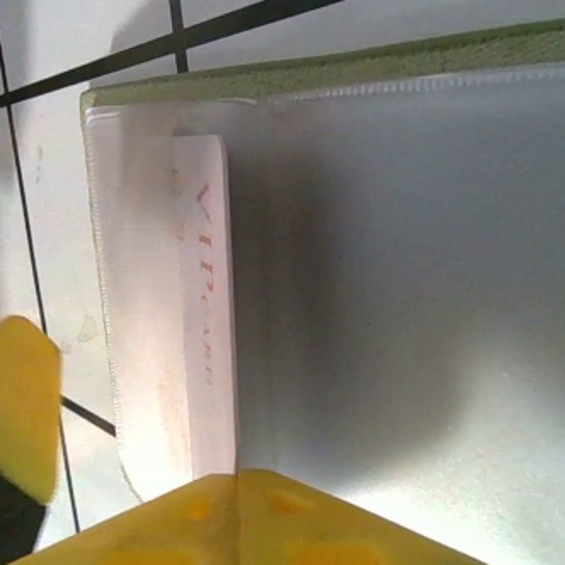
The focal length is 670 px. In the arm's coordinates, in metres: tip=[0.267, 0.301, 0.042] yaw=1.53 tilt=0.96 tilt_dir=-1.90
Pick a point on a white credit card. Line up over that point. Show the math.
White credit card: at (208, 296)
Where the gripper would land: (367, 451)
Offset right in the image ≈ -0.023 m
Offset up in the image ≈ 0.023 m
Image right, in the arm's axes = (cos(yaw), sin(yaw)) = (cos(1.53), sin(1.53)) = (0.041, 0.999)
Image up, in the arm's axes = (-sin(yaw), cos(yaw)) = (-0.999, 0.041)
Move = offset right · image right + offset up · image up = -0.023 · (0.041, 0.999) + 0.023 · (-0.999, 0.041) = (-0.024, -0.022) m
Target = tip + move = (0.267, 0.301) + (-0.024, -0.022) = (0.243, 0.279) m
Length of the move = √((-0.024)² + (-0.022)²) = 0.033 m
Lined up before moving (within 0.02 m)? 0.033 ≥ 0.02, so no
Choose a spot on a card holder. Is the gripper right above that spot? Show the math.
Card holder: at (496, 359)
Where the gripper would land: (367, 451)
Offset right in the image ≈ 0.020 m
Offset up in the image ≈ 0.021 m
Image right, in the arm's axes = (cos(yaw), sin(yaw)) = (cos(1.53), sin(1.53)) = (0.041, 0.999)
Image up, in the arm's axes = (-sin(yaw), cos(yaw)) = (-0.999, 0.041)
Move = offset right · image right + offset up · image up = 0.020 · (0.041, 0.999) + 0.021 · (-0.999, 0.041) = (-0.020, 0.021) m
Target = tip + move = (0.267, 0.301) + (-0.020, 0.021) = (0.247, 0.322) m
Length of the move = √((-0.020)² + 0.021²) = 0.029 m
Lined up (within 0.02 m)? 0.029 ≥ 0.02, so no
